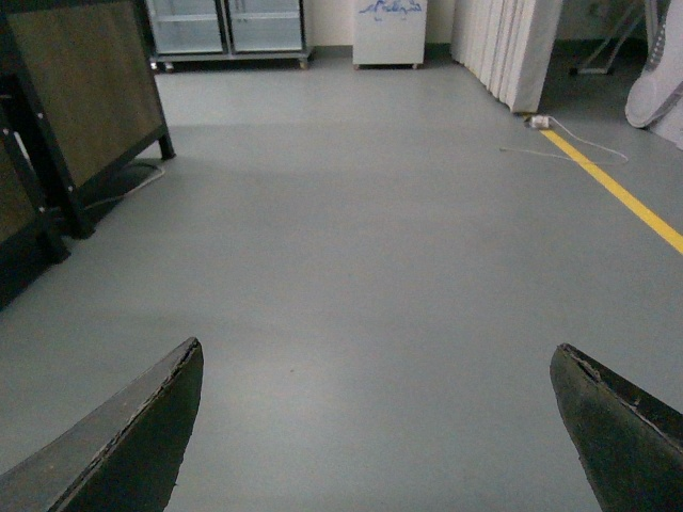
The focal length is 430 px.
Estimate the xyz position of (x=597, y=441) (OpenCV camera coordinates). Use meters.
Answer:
(0.051, 0.036, 0.084)

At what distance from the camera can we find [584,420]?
0.087 meters

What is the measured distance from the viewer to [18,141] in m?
1.062

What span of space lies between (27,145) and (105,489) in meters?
1.303

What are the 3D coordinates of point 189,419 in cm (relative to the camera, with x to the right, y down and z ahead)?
(-3.3, 3.4, 9.0)

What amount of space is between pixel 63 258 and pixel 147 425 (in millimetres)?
1262

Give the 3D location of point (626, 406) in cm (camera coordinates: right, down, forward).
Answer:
(5.2, 2.6, 7.6)

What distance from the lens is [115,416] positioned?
72 millimetres

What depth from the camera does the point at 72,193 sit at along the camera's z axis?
115.6 centimetres

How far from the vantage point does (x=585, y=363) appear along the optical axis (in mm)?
88

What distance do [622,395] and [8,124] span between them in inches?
50.50

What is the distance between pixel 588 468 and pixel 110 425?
3.63 inches

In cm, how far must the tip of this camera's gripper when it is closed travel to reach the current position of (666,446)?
5.6

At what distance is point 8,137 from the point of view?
97.5cm

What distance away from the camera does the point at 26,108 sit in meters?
1.027

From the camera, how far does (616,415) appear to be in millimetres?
78

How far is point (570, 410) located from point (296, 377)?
2.343ft

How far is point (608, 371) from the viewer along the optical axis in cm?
8.6
